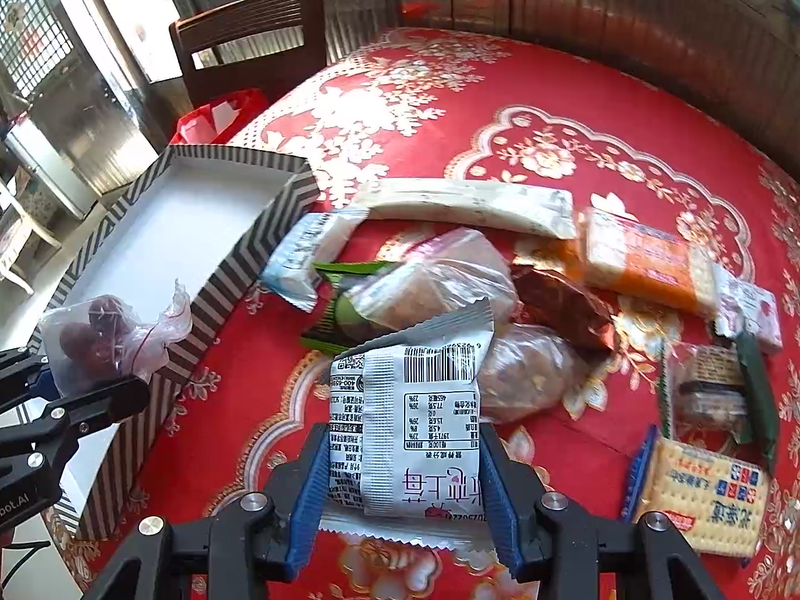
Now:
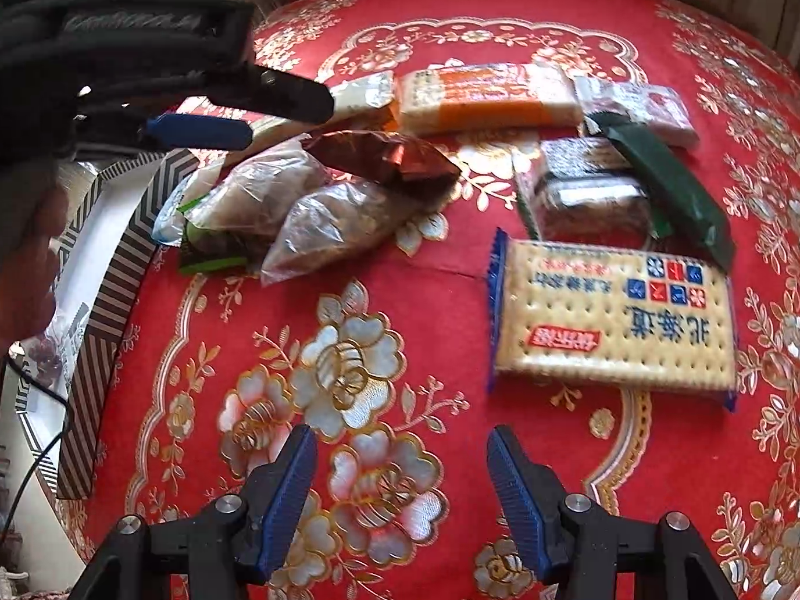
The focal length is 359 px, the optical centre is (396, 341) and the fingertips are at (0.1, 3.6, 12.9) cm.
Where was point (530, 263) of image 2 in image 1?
[670, 460]
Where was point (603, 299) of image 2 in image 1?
[703, 494]
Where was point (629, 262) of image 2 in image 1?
[723, 466]
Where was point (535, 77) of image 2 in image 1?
[692, 264]
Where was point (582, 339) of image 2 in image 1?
[685, 522]
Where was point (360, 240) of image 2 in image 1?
[549, 401]
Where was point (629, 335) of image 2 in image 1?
[709, 520]
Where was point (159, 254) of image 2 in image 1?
[254, 292]
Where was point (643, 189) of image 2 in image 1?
[746, 408]
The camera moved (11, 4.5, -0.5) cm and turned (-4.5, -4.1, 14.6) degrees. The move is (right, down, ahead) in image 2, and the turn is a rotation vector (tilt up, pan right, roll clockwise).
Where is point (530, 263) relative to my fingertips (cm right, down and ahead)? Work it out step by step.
In image 1: (670, 460)
Lens distortion: too large to triangulate
Depth by eye ~ 13.8 cm
Right of the camera ~ 5.5 cm
Down from the camera ~ -3.2 cm
From the fingertips = (right, down, depth) - fingertips = (5.5, -3.2, 13.8) - (0.1, 3.6, 12.9) = (5.4, -6.8, 0.9) cm
Between the fingers? no
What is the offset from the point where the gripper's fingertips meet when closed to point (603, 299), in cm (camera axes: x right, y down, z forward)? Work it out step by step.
In image 1: (703, 494)
Lens distortion: too large to triangulate
Depth by eye ~ 12.5 cm
Right of the camera ~ 8.2 cm
Down from the camera ~ -1.7 cm
From the fingertips = (right, down, depth) - fingertips = (8.2, -1.7, 12.5) - (0.1, 3.6, 12.9) = (8.1, -5.3, -0.4) cm
Between the fingers? no
